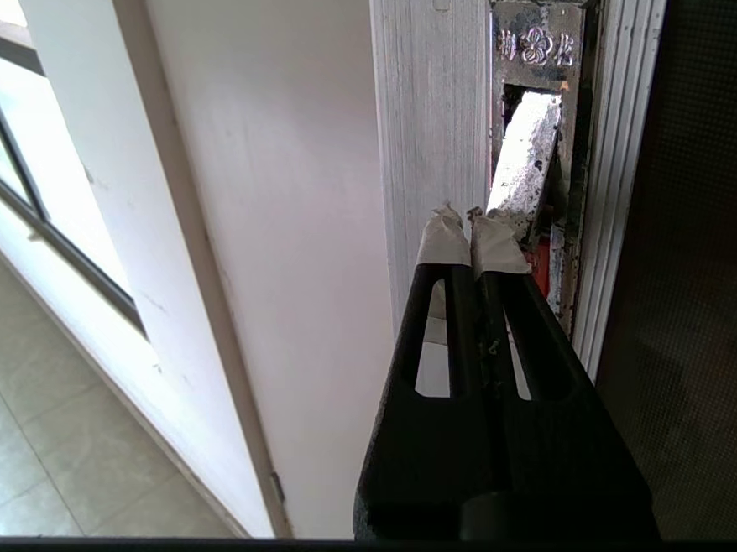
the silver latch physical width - 0.012 meters
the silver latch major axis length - 0.031 meters
